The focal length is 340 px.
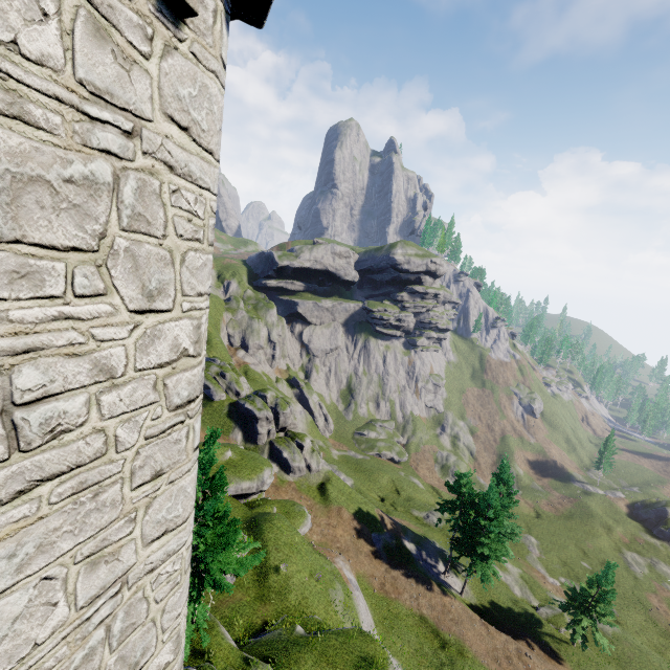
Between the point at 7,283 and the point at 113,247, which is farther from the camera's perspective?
the point at 113,247

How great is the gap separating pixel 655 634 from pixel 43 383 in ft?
225

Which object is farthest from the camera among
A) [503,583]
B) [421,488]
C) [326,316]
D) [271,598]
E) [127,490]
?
[326,316]

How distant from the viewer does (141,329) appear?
353 centimetres

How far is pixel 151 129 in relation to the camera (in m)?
3.19

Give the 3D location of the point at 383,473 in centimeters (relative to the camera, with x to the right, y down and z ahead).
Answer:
(859, 2448, 5912)

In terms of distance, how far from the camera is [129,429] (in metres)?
3.63

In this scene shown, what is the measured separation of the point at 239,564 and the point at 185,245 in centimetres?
1654

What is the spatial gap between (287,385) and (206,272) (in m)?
63.1

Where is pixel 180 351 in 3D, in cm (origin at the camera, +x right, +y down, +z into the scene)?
(-189, 20, 410)

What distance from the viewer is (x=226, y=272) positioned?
76.0 meters

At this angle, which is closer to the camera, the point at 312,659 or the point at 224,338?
the point at 312,659

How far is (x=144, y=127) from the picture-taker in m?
3.12

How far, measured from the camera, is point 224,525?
13.7 meters

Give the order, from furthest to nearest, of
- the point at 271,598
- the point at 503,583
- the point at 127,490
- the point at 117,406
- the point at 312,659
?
the point at 503,583 > the point at 271,598 > the point at 312,659 > the point at 127,490 > the point at 117,406

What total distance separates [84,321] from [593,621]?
4811 centimetres

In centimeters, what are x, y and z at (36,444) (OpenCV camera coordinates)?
(-250, 91, 280)

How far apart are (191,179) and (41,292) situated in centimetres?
192

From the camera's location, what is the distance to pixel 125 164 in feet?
9.92

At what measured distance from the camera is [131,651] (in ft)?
14.3

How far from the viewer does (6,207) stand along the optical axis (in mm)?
2328

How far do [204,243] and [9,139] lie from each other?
1948 millimetres

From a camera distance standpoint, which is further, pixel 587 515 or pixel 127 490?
pixel 587 515
